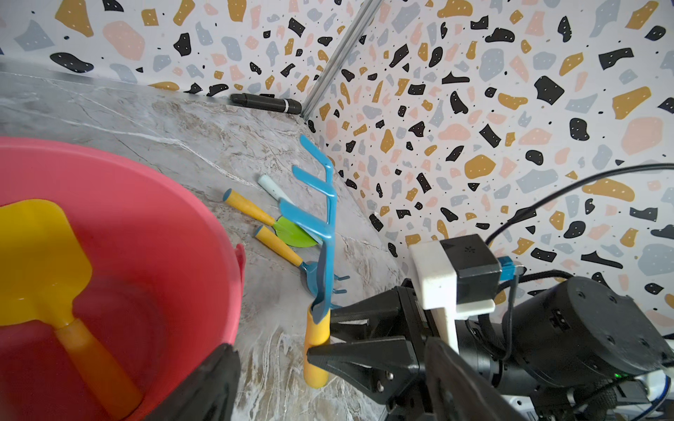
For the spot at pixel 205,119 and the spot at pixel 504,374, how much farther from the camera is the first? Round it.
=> 0.31 m.
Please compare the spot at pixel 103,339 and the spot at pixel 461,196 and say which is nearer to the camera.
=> The spot at pixel 103,339.
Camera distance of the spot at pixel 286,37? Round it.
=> 0.57 m.
